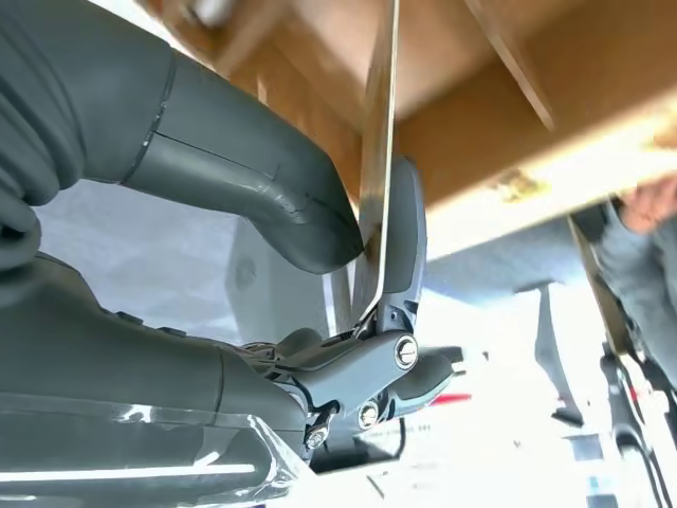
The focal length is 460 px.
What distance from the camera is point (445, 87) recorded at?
23.5 cm

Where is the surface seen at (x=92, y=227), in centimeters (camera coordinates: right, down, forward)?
(-106.4, -11.7, 201.0)

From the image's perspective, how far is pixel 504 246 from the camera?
280.6 centimetres

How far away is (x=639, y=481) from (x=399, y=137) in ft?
6.25

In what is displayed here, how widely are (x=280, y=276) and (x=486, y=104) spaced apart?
1041 millimetres

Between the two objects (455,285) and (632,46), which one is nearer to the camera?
(632,46)

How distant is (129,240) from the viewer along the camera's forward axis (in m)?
2.16

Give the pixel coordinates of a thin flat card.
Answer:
(378, 159)

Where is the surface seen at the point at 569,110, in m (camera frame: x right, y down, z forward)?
(0.100, -0.062, 0.193)

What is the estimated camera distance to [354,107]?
253 mm

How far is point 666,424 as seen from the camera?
5.180 feet

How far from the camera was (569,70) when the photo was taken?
7.77 inches

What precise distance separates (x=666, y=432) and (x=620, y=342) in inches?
18.72

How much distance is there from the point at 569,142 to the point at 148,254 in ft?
7.71

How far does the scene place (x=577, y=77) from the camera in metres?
0.19

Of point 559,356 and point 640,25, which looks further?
point 559,356

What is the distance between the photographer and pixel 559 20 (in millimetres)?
205

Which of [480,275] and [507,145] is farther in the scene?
[480,275]
